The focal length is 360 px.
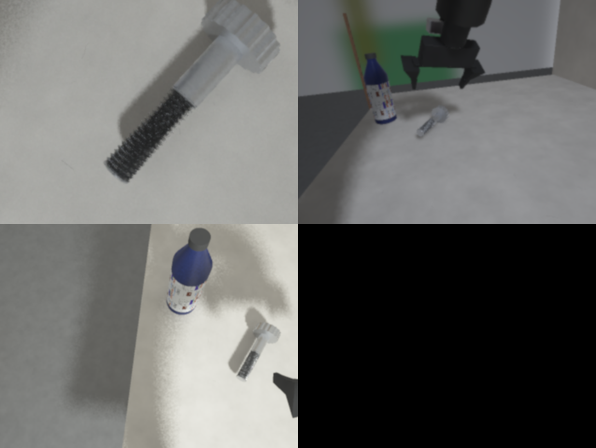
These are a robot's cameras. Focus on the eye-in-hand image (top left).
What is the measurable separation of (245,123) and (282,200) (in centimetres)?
5.0

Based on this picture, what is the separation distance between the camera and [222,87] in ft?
0.772

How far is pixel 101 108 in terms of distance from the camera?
0.254 m

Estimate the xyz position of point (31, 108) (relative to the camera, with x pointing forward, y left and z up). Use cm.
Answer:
(26.7, 8.4, 0.3)

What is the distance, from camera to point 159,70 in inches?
9.78

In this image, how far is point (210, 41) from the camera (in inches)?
9.59

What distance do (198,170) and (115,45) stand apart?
0.106m

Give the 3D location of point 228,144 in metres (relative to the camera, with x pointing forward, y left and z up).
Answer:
(0.227, -0.050, -0.020)

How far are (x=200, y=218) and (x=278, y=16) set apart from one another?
0.140 metres

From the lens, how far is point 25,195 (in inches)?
10.01

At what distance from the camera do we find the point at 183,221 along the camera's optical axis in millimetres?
225

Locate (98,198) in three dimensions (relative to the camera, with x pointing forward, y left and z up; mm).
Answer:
(241, 33, -56)

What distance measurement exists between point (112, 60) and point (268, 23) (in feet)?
0.362

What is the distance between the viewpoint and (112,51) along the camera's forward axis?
26.0 centimetres

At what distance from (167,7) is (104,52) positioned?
0.056 m

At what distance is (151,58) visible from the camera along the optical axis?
0.252 metres

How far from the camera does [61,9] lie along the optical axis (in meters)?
0.278
